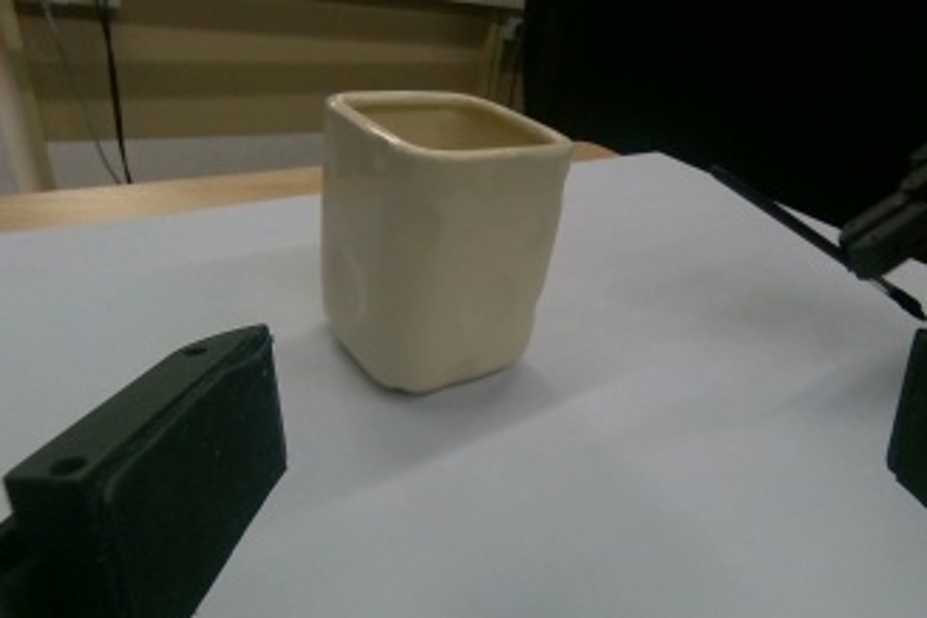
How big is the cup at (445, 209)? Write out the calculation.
Physical size: about 13.3 cm
Edge pixels: (441, 387), (448, 95)
Size in the image = sqrt((448 - 441)^2 + (387 - 95)^2) = 292 px
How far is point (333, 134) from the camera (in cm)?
23.8
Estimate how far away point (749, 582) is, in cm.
22.1
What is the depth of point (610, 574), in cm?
21.3
